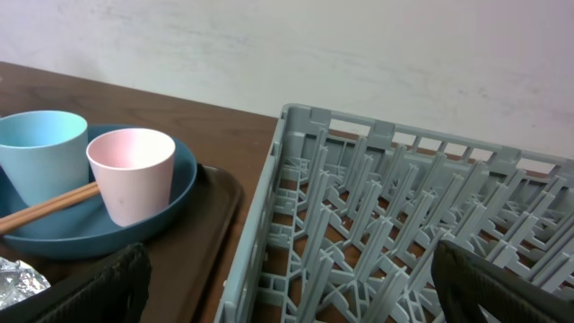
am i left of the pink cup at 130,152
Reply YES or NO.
NO.
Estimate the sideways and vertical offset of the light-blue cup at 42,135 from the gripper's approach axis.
24.9 cm to the left; 2.8 cm down.
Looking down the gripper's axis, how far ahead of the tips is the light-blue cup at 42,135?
20.6 cm.
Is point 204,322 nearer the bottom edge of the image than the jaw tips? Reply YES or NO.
YES.
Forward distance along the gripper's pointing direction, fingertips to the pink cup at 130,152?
20.5 cm.
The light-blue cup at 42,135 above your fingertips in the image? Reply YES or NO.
YES.
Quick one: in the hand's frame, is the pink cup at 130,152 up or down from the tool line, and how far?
4.7 cm down.
